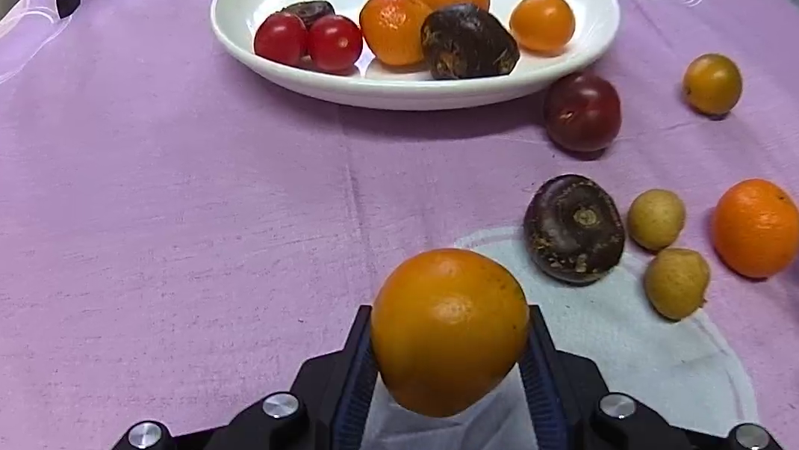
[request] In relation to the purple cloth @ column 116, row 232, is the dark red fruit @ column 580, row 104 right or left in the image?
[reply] right
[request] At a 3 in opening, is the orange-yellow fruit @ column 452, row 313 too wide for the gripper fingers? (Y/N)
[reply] N
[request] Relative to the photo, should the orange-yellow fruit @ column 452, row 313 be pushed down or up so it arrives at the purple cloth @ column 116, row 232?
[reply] up
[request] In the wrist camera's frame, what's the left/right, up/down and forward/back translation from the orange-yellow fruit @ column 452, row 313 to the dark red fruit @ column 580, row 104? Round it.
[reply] 2 in right, 3 in up, 4 in forward
